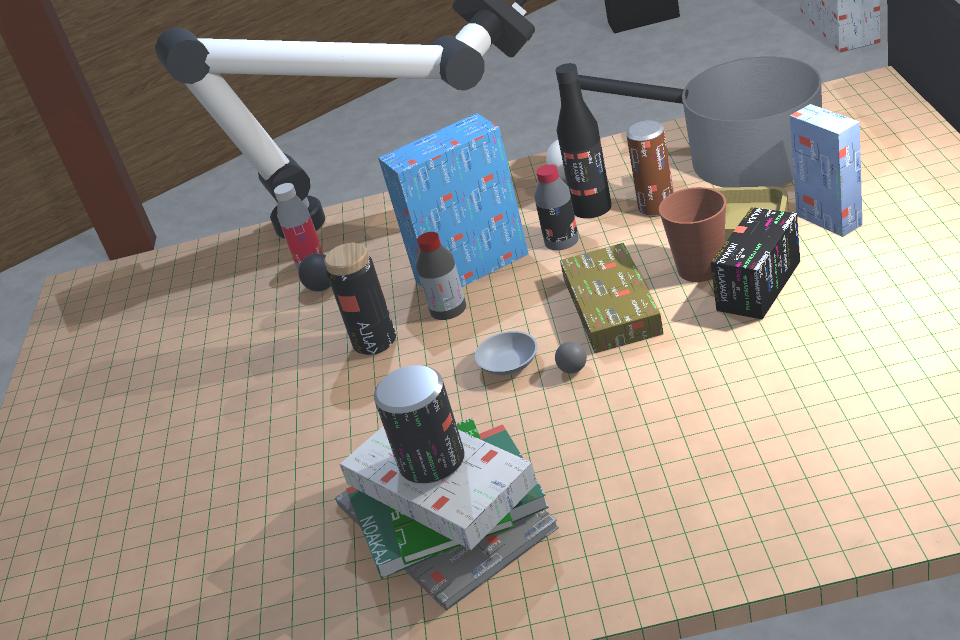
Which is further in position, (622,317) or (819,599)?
(622,317)

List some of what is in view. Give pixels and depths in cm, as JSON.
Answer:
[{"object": "box", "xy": [449, 498], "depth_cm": 123.3}, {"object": "ball", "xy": [570, 357], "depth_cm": 145.1}]

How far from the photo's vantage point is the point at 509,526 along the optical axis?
1243 millimetres

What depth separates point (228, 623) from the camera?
1.267 metres

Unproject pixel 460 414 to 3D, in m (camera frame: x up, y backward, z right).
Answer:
(-0.117, -1.460, -0.024)

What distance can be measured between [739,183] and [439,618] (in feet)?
2.741

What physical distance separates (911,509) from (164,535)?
840 millimetres

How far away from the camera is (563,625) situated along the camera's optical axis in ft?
3.834

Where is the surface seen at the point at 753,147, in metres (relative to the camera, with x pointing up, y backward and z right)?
(0.246, -1.678, 0.389)

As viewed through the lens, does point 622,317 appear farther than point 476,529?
Yes

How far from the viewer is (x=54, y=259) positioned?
3798 millimetres

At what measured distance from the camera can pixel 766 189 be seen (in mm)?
1670

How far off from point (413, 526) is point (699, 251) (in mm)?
547

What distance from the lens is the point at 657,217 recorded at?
1719 mm

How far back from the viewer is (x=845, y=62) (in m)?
3.709

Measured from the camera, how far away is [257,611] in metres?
1.271

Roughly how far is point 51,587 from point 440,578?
47.8cm

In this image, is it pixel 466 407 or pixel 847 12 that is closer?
pixel 466 407
